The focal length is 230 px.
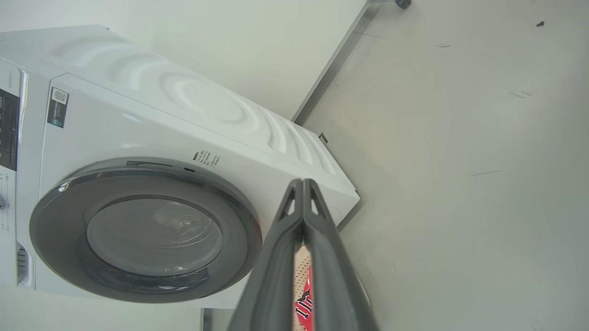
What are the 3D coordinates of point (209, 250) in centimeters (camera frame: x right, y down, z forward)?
(-24.1, 19.3, 63.7)

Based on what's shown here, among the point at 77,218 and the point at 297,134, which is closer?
the point at 77,218

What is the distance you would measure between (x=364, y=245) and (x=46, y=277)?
818 millimetres

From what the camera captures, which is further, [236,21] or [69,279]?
[236,21]

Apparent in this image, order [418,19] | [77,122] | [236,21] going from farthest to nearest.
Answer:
1. [236,21]
2. [418,19]
3. [77,122]

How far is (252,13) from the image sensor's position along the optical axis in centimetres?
84.8

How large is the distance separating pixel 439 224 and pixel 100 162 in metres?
0.683

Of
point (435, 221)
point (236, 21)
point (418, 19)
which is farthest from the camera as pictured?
point (236, 21)

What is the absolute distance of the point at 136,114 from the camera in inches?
15.35

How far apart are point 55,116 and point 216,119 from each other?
0.928 ft

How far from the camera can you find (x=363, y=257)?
60.8 cm

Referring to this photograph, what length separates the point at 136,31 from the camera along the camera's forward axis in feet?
2.668

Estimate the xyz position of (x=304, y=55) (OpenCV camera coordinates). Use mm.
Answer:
(45, -557, 973)

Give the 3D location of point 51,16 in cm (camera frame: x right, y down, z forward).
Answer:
(-85.3, -58.6, 72.3)

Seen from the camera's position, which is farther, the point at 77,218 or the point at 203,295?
the point at 203,295

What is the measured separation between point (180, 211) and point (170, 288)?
273 mm

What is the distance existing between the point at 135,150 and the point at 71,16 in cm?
77.8

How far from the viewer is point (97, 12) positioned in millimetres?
747

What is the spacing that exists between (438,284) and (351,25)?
1002 millimetres

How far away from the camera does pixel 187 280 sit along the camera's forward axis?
645mm

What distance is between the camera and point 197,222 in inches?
22.52

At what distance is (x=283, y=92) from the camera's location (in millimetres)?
1052

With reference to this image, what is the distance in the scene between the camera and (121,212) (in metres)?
0.490
